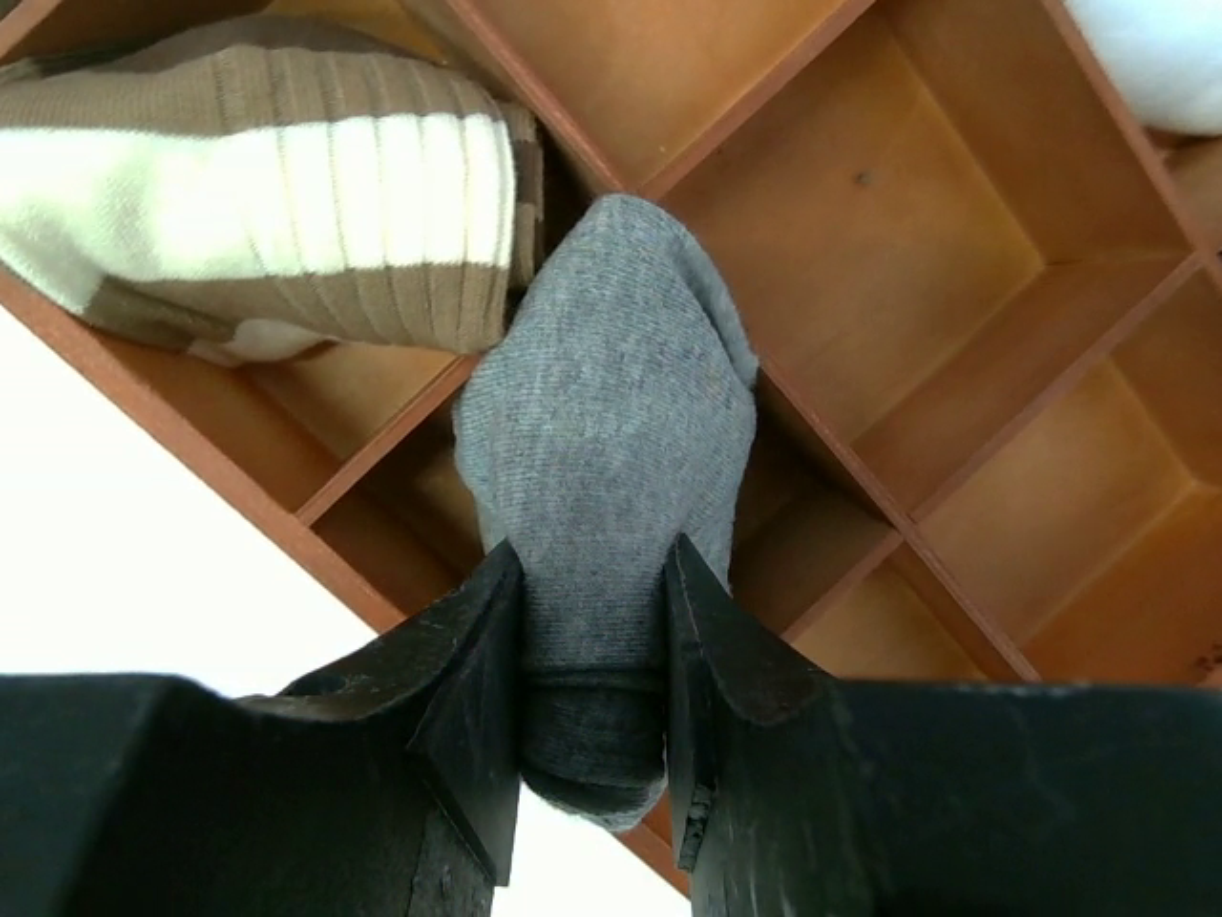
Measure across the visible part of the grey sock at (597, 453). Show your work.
Physical size ≈ 9.8 cm
Opposite edges: (532, 788), (647, 203)
Size in pixels = sqrt((647 - 532)^2 + (788 - 203)^2) = 596 px
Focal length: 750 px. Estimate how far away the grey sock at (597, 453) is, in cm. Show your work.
Distance from the camera = focal length * physical size / size in pixels = 750 * 9.8 / 596 = 12.3 cm
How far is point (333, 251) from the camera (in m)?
0.120
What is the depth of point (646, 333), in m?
0.124
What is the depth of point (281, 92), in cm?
11.4
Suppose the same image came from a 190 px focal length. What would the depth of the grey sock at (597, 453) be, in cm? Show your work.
Distance from the camera = focal length * physical size / size in pixels = 190 * 9.8 / 596 = 3.1 cm
